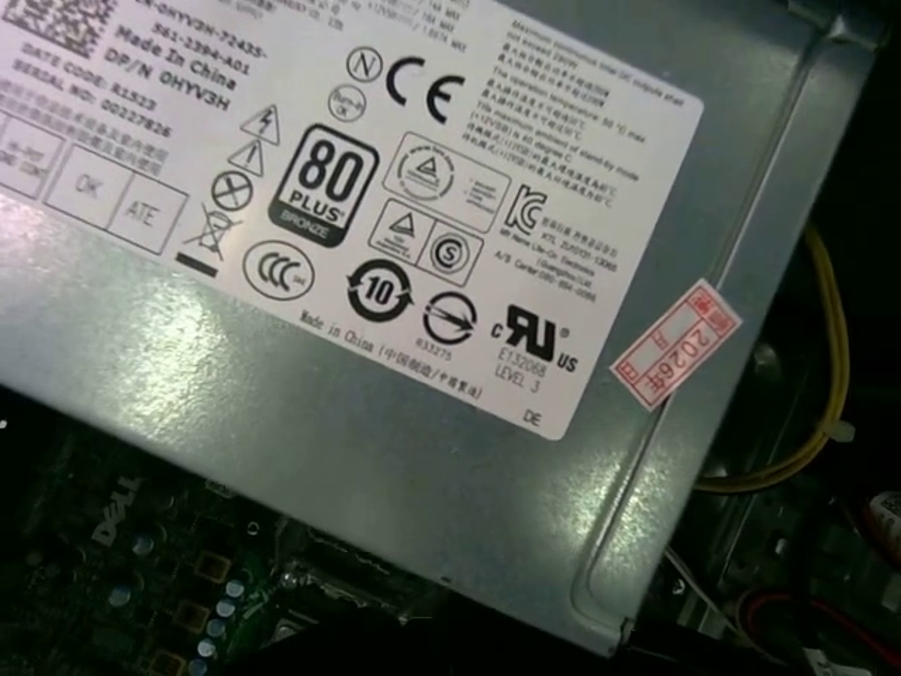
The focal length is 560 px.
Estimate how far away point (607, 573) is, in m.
0.06
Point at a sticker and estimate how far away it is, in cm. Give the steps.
Position in the image: (662, 359)
Opposite edges: (631, 390), (723, 298)
Apparent span = sqrt((723 - 631)^2 + (390 - 298)^2) = 130 px
Physical span: about 1.5 cm
Depth = focal length * physical span / apparent span = 560 * 1.5 / 130 = 6.5 cm
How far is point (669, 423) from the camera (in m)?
0.06
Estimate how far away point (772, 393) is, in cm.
22.1
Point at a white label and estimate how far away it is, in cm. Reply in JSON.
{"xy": [430, 182], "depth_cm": 6.2}
